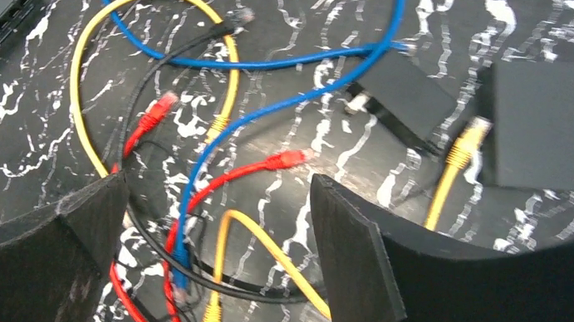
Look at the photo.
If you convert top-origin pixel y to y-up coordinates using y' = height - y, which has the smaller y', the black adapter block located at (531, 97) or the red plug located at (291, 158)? the red plug
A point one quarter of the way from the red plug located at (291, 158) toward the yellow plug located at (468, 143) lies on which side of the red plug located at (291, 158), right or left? right
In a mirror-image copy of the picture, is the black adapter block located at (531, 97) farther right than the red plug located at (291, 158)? no
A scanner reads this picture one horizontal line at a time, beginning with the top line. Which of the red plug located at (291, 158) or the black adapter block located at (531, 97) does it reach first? the black adapter block
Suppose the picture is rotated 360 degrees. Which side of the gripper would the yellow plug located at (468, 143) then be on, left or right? right
